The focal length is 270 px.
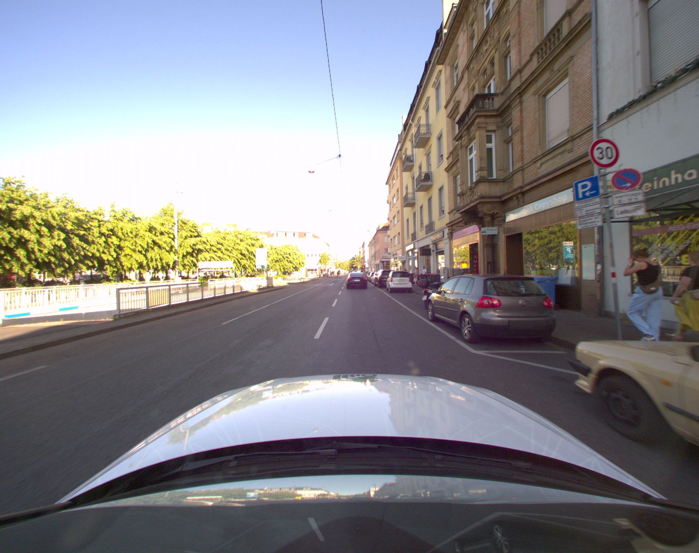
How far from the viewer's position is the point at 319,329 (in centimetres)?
723

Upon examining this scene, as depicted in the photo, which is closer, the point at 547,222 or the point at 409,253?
the point at 547,222

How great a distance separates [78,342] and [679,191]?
537 inches

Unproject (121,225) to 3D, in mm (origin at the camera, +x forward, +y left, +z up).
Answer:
(22752, 19049, 4213)

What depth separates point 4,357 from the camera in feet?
19.1

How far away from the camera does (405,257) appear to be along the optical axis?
3451cm

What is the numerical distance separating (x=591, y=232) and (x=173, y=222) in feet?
104

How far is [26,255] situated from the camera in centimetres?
1623

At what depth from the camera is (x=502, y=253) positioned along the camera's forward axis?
12136 millimetres

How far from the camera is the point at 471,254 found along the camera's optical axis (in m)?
18.7

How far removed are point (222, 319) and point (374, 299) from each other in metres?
7.84

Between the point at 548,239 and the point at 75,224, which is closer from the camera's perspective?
the point at 548,239

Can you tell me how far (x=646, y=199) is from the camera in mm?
5813

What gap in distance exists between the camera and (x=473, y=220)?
1398 centimetres

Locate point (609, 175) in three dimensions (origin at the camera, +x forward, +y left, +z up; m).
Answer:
(5.09, -4.96, 1.90)

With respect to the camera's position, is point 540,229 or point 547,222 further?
point 540,229

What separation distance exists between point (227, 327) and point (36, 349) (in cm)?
408

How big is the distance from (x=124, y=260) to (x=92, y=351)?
855 inches

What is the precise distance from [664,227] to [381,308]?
26.1 ft

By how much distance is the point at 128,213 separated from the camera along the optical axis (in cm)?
2433

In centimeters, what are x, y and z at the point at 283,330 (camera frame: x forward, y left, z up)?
(711, 170, -137)

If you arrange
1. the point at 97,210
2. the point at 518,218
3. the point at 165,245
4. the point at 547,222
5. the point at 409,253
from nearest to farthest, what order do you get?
the point at 547,222, the point at 518,218, the point at 97,210, the point at 165,245, the point at 409,253

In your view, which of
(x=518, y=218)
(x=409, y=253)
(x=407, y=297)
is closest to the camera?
(x=518, y=218)
